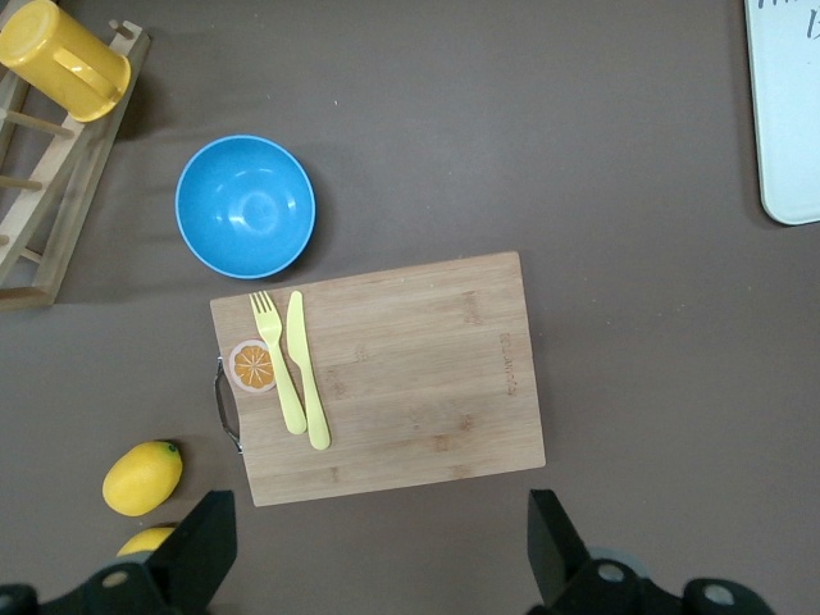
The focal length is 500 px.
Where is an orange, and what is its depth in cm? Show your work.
Location: (249, 364)
Endpoints: (245, 342), (255, 392)
Size in pixels = sqrt((255 - 245)^2 + (392 - 342)^2) = 51 px
Physical size ≈ 5.5 cm
Depth = focal length * physical size / size in pixels = 500 * 5.5 / 51 = 53.9 cm
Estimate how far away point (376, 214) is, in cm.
52.1
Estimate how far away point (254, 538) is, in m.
0.569
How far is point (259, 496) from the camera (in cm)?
54.9
